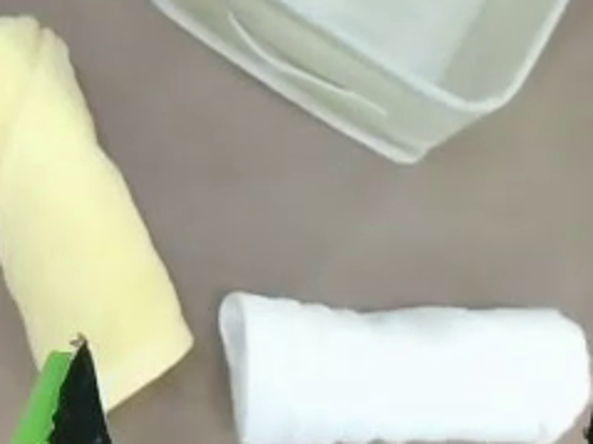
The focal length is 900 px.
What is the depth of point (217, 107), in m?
0.563
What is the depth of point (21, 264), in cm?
46.3
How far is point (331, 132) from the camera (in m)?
0.577
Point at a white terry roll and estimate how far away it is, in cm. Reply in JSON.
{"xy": [323, 375], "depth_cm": 47.2}
